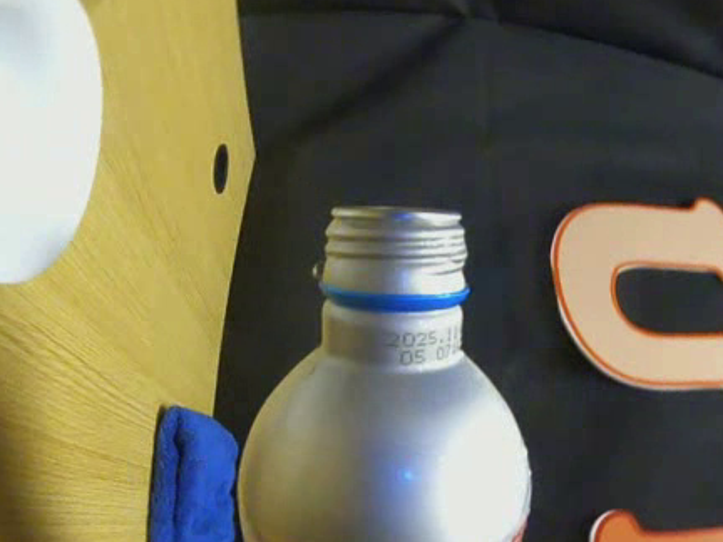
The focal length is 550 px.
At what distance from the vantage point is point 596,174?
1.829 feet

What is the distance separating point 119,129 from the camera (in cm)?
30.4

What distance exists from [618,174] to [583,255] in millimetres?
141

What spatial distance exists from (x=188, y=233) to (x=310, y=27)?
17.03 inches

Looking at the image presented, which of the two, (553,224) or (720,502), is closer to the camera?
(720,502)

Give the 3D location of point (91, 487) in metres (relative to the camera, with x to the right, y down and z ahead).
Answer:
(-0.156, 0.133, 0.253)

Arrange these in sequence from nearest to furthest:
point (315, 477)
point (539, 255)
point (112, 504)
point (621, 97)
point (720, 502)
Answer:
point (315, 477) < point (112, 504) < point (720, 502) < point (539, 255) < point (621, 97)

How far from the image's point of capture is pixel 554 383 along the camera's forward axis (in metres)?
0.431

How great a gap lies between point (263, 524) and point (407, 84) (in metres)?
0.638

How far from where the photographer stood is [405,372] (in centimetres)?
8.4

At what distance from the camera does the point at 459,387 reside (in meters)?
0.086

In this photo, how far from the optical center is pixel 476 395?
0.087 meters

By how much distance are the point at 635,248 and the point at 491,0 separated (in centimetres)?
45.9

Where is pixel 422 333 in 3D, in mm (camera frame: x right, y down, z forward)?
(10, 11, 84)

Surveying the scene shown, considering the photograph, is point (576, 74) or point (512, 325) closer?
point (512, 325)

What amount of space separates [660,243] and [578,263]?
4.37 inches

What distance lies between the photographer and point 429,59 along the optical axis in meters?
0.647

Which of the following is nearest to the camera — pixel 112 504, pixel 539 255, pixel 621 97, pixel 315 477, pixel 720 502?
pixel 315 477

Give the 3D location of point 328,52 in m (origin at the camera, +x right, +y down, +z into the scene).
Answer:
(-0.044, -0.332, 0.660)

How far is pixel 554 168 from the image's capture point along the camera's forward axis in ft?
1.848

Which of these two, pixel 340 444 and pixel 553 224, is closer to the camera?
pixel 340 444

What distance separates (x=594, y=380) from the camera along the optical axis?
429 millimetres

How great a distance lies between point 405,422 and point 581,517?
14.70 inches
